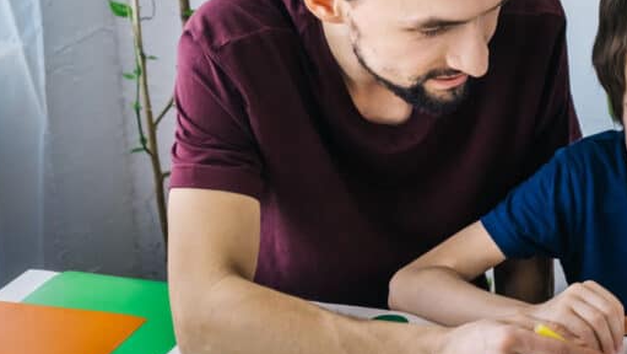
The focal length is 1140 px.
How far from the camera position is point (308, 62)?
134cm

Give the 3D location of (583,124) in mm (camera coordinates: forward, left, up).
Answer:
(1998, -477, 92)

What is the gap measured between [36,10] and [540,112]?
0.84 m

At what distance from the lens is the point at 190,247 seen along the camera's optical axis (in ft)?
4.00

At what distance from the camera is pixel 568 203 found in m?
1.32

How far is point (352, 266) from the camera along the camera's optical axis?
4.66ft

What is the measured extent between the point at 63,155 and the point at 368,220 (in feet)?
2.88

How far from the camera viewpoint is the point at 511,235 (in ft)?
4.31

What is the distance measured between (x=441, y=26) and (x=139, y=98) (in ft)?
3.62

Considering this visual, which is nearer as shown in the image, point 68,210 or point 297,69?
point 297,69

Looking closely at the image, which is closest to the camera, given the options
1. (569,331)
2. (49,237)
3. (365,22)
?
(569,331)

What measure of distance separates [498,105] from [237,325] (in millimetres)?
456

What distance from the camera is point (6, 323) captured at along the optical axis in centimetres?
126

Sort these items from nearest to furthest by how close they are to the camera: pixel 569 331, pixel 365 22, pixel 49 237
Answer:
pixel 569 331, pixel 365 22, pixel 49 237

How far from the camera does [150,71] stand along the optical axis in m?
2.23

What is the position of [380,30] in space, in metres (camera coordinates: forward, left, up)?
(1.21, -0.07, 0.16)

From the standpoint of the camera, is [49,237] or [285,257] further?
[49,237]

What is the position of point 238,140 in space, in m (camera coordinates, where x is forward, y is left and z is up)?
(1.30, 0.08, 0.04)

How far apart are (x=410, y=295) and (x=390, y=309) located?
0.10 feet

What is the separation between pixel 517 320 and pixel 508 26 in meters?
0.45

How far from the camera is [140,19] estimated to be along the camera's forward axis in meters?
2.14

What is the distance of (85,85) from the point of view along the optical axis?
7.03ft

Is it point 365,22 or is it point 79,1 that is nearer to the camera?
point 365,22
